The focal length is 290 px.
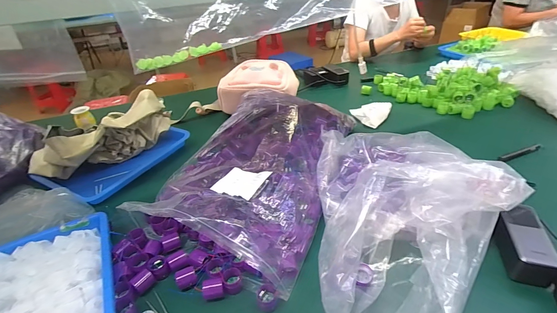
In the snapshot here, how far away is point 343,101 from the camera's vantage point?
116.8 cm

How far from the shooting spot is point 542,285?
17.34 inches

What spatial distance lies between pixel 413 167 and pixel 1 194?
0.853 m

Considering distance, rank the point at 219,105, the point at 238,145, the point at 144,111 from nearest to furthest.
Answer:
the point at 238,145, the point at 144,111, the point at 219,105

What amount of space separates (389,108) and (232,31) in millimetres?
642

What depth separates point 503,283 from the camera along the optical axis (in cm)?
45.7

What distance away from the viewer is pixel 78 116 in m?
0.898

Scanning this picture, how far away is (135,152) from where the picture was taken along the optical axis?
78.6cm

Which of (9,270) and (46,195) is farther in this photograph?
(46,195)

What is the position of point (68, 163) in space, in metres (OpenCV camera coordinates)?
(-0.485, 0.017, 0.679)

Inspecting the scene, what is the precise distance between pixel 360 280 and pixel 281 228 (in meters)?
0.145

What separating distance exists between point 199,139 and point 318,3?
58.0 cm

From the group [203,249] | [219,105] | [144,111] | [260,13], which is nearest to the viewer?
[260,13]

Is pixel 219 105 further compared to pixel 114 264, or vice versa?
pixel 219 105

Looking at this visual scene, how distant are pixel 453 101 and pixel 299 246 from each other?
28.07 inches

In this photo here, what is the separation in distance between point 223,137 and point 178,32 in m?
0.329

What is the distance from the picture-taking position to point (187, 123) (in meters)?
0.926

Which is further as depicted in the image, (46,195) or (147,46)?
(46,195)

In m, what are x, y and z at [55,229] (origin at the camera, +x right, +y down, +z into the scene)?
(-0.388, 0.127, 0.511)

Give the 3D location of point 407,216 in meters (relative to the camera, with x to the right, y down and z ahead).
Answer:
(0.212, 0.098, 0.483)

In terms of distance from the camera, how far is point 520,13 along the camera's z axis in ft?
5.810

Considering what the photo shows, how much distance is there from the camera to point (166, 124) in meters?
0.895

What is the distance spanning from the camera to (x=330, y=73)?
1145 mm
